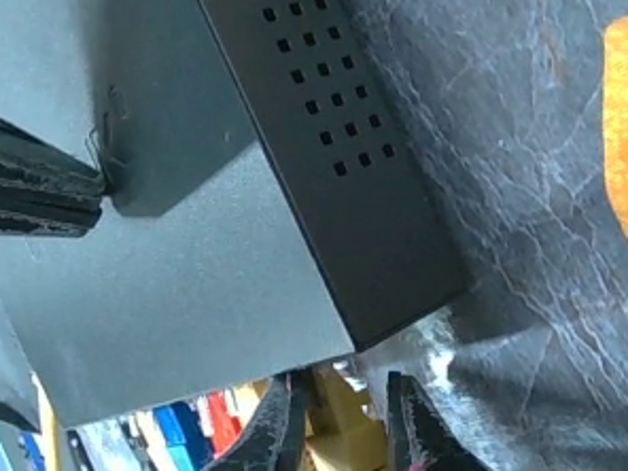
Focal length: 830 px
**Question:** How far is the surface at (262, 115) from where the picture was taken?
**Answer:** 122 mm

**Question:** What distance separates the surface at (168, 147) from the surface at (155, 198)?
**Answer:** 13 mm

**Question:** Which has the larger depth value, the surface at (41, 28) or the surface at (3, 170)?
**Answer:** the surface at (41, 28)

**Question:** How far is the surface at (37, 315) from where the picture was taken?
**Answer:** 228 mm

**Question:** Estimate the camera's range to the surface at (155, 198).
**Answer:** 150 mm

